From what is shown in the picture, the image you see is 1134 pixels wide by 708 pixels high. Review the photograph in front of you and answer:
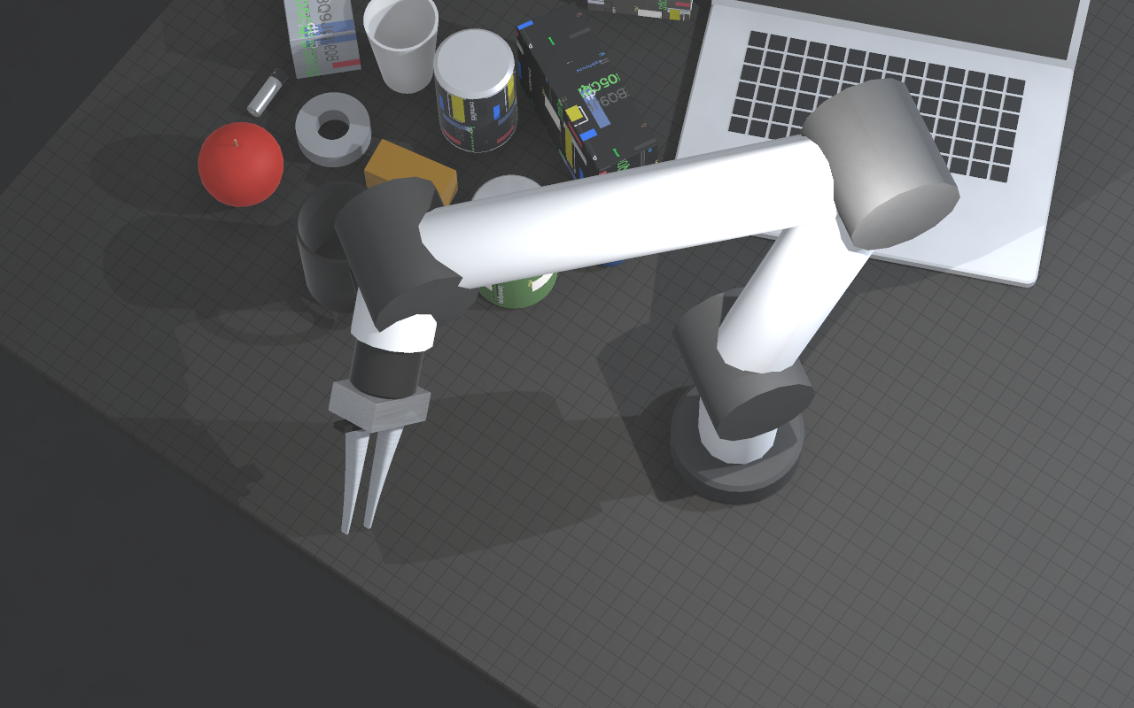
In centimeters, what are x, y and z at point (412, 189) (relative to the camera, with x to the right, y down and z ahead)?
(-12.5, -13.3, 250.7)

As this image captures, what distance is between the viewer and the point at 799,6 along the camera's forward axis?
292.8cm

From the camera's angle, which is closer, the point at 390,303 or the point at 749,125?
the point at 390,303

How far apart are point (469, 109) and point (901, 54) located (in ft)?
1.39

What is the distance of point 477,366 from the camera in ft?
9.20

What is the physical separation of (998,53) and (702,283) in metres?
0.37

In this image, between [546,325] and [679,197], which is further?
[546,325]

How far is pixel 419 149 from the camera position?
2901 mm

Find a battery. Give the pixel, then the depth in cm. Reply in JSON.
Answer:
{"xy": [267, 92], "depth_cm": 291.3}

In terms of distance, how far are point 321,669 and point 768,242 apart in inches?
39.99

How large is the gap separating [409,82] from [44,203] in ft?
1.18

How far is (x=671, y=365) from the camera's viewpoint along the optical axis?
2802 millimetres

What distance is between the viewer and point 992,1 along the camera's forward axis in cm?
287.8

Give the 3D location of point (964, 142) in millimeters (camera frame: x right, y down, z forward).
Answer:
(370, -197, 2879)

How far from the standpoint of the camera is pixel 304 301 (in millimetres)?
2836

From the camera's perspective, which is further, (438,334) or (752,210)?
(438,334)

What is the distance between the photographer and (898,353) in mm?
2804

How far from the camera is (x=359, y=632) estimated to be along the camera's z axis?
363.5 cm
